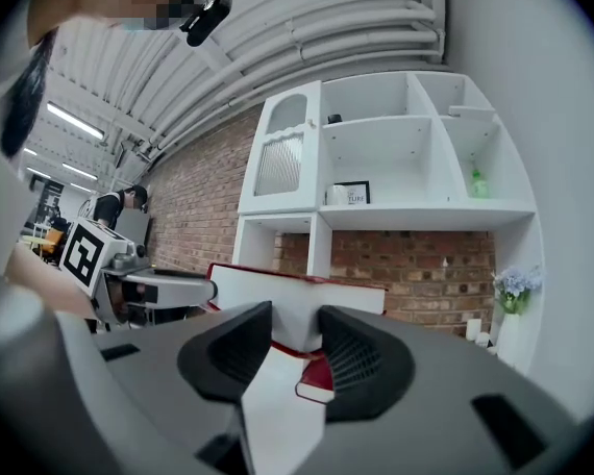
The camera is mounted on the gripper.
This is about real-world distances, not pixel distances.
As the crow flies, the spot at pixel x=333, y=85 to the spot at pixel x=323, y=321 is 0.865 m.
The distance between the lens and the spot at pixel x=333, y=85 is 0.524 m.
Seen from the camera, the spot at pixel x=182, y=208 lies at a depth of 1.365 m.
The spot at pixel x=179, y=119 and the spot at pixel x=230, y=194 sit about 1.490 m from each other.
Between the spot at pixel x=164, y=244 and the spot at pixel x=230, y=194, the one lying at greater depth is the spot at pixel x=164, y=244.
